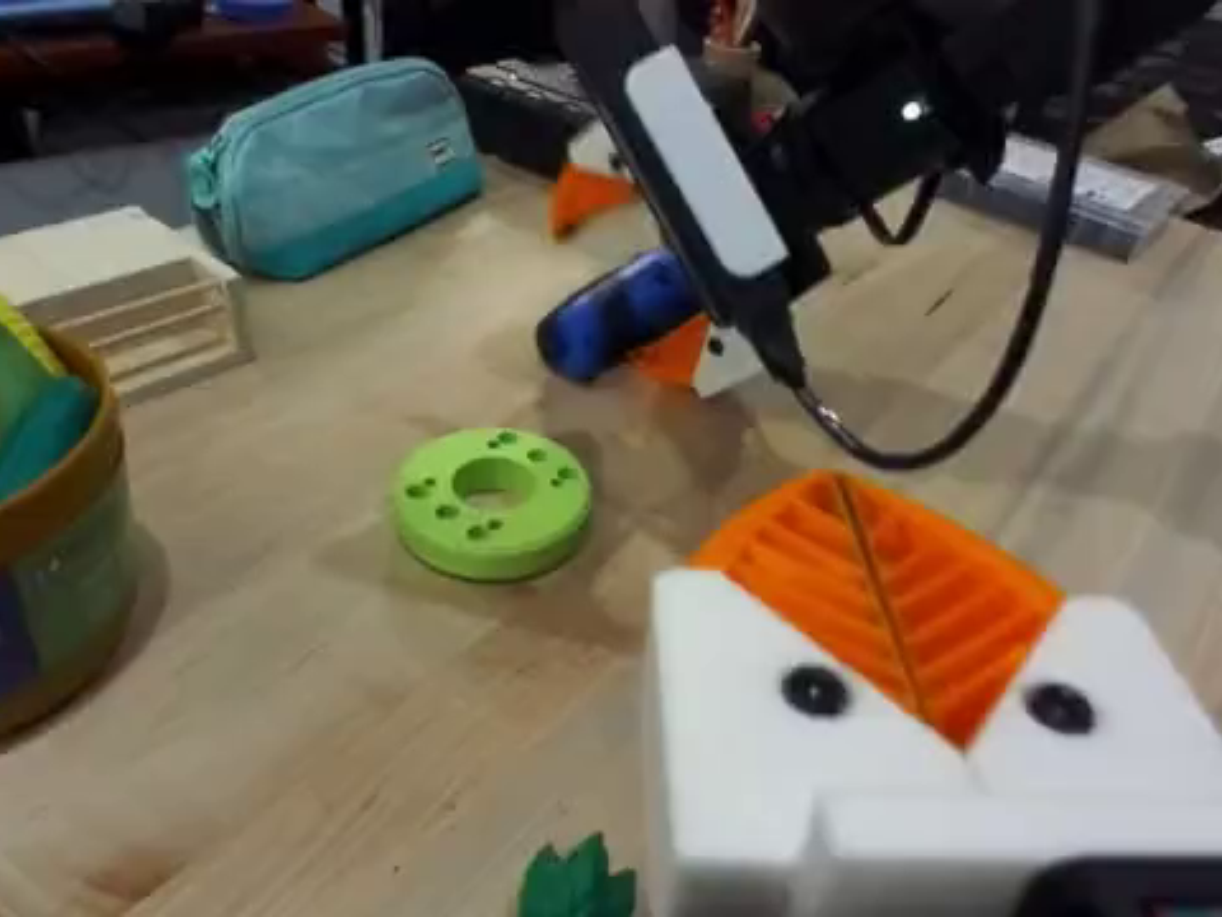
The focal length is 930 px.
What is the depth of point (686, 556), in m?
0.418
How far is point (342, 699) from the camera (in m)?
0.341
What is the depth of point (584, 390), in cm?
51.9
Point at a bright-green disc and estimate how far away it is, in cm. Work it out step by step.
Location: (492, 487)
Edge pixels: (393, 504), (589, 504)
Apparent span = 589 - 393 = 196 px
Physical span ≈ 8.5 cm
Depth = focal length × physical span / apparent span = 930 × 8.5 / 196 = 40.3 cm
